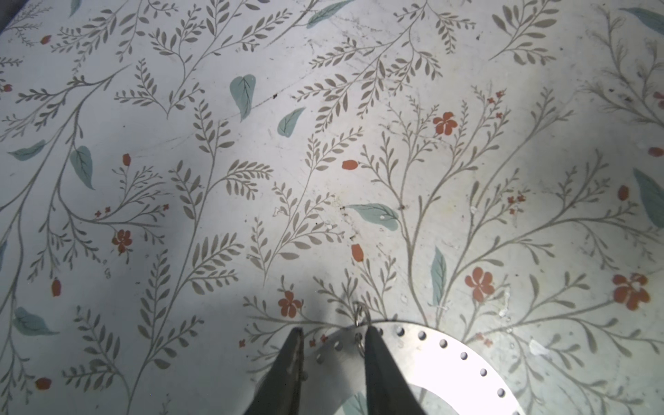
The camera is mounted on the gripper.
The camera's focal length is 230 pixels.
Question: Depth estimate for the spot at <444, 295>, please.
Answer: Around 5.1 inches

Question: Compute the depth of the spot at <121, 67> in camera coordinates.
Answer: Around 6.7 inches

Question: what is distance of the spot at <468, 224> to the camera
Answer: Around 5.3 inches

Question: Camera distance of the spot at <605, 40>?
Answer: Around 5.8 inches

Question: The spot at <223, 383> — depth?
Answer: Around 5.1 inches

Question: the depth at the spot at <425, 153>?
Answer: Around 5.6 inches

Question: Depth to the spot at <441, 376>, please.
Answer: Around 4.8 inches

